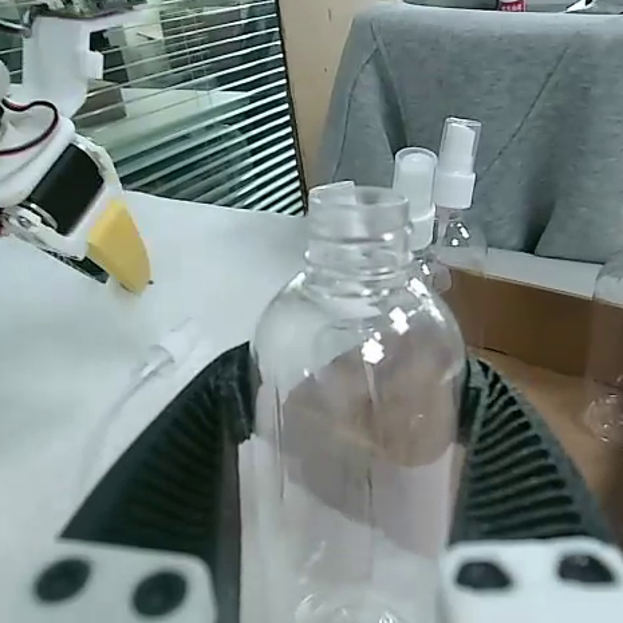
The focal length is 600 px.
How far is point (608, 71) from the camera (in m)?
0.37
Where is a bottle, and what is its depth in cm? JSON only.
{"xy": [355, 422], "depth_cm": 12.2}
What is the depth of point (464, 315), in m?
0.33
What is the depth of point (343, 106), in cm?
49.7
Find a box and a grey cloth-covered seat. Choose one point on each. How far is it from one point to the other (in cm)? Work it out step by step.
Box: at (547, 331), depth ≈ 32.9 cm
Grey cloth-covered seat: at (567, 101), depth ≈ 38.7 cm
Gap in the image plane ≈ 14.8 cm
Depth gap = 38.7 − 32.9 = 5.8 cm
Distance = √(gap in the image plane² + depth gap²) = √(14.8² + 5.8²) = 15.9 cm
